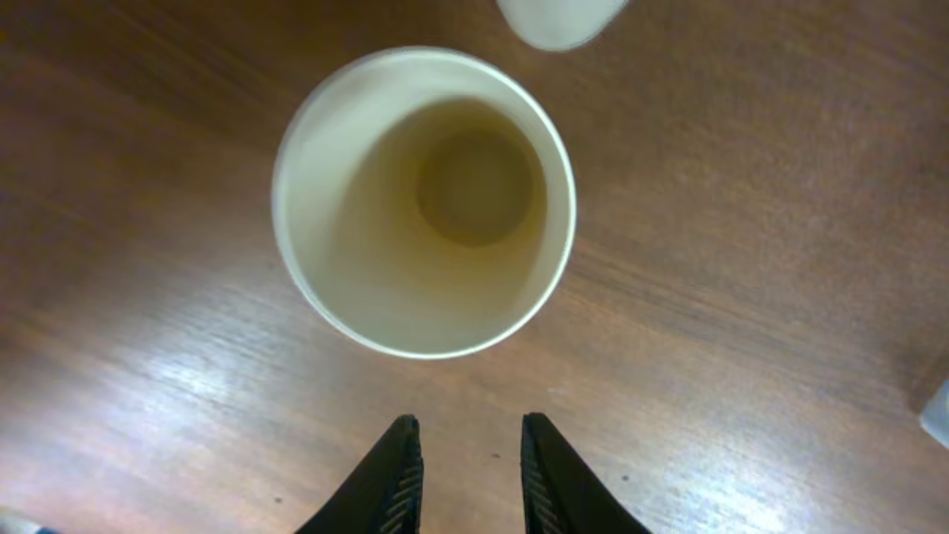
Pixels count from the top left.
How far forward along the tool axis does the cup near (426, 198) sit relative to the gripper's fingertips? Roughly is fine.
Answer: The cup near (426, 198): 22 centimetres.
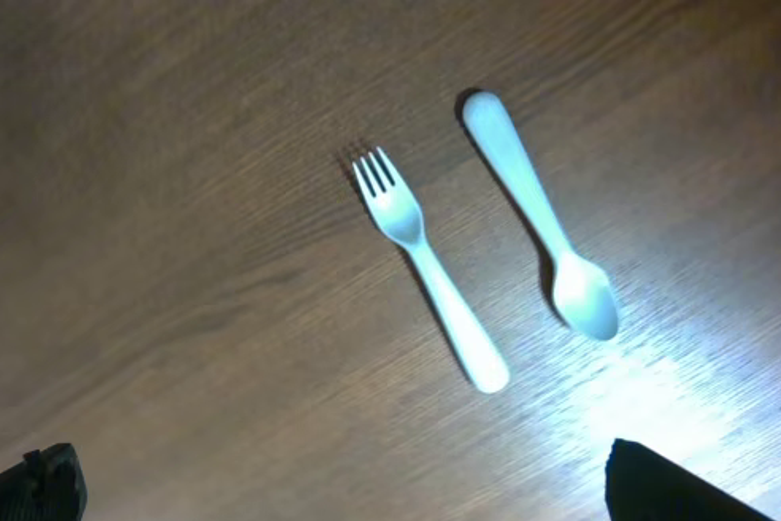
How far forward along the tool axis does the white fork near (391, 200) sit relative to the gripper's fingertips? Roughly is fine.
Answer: The white fork near (391, 200): 21 centimetres.
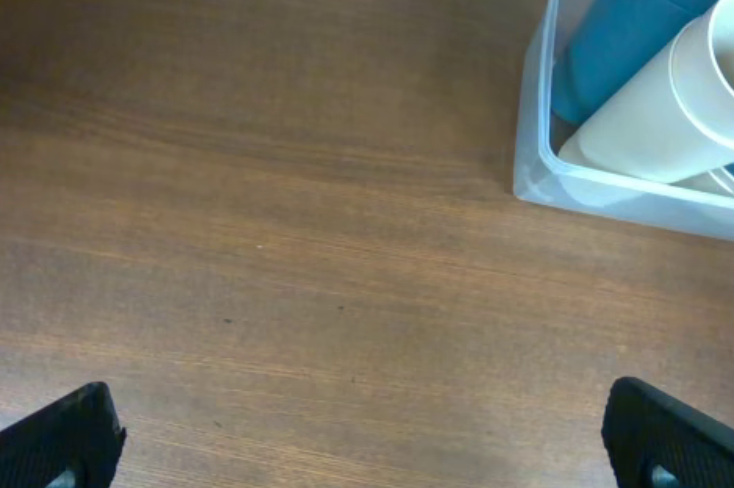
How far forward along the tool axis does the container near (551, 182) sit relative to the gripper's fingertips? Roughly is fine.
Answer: The container near (551, 182): 29 centimetres.
